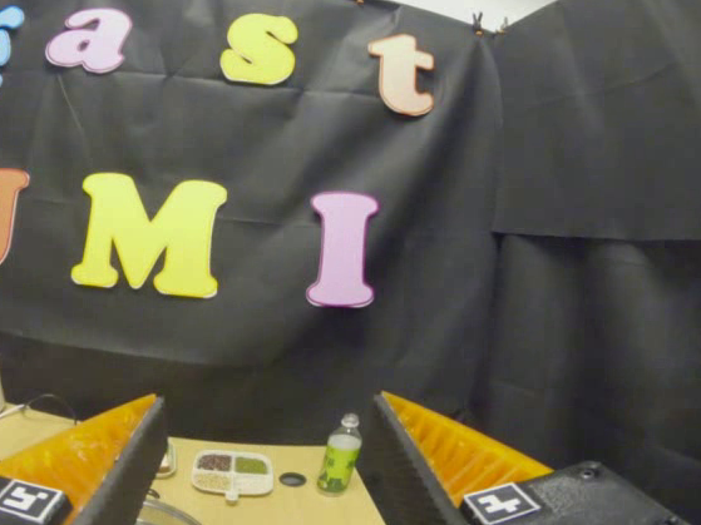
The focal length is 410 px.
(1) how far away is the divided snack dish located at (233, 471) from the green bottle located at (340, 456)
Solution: 8.8 in
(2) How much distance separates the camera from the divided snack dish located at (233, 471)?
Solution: 26.7 in
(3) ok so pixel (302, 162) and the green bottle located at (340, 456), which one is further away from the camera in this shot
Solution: pixel (302, 162)
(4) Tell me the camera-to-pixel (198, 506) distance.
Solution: 22.0 in
